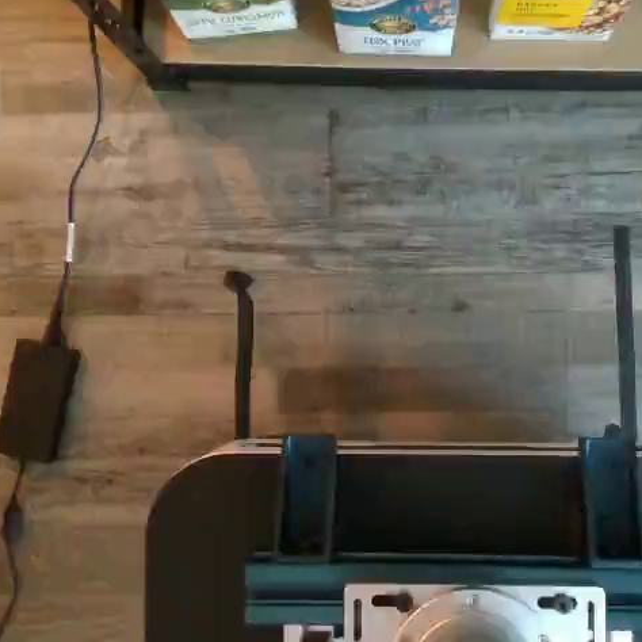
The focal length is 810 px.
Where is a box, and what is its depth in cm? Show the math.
Location: (375, 22)
Endpoints: (335, 23), (455, 23)
Size in pixels = 455 - 335 = 120 px
Physical size: about 12.2 cm
Distance from the camera = focal length * physical size / size in pixels = 810 * 12.2 / 120 = 82.3 cm
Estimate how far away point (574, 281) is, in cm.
98.2
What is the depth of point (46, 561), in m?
0.995
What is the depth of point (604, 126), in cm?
98.5
